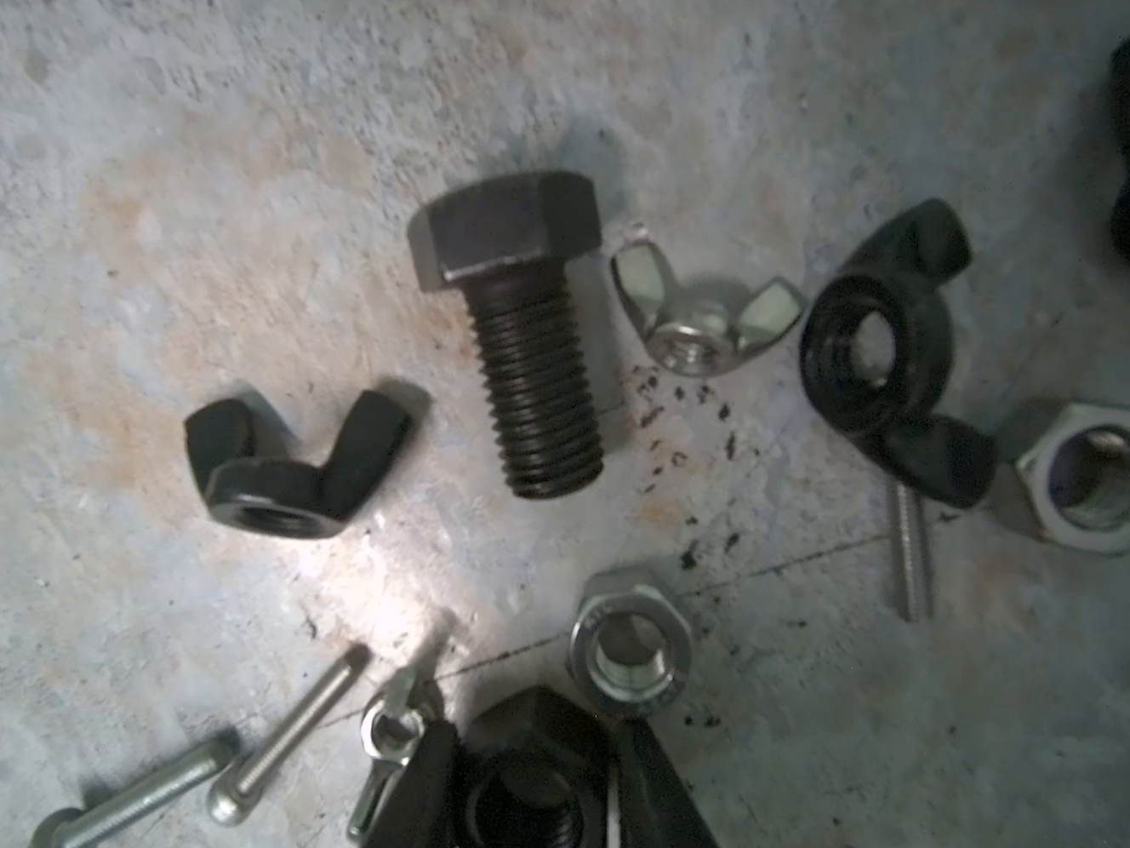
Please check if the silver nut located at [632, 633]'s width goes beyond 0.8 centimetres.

Yes

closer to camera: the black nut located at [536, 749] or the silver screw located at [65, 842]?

black nut

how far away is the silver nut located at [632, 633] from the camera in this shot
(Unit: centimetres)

9.3

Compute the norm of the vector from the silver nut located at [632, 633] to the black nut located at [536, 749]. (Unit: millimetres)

22

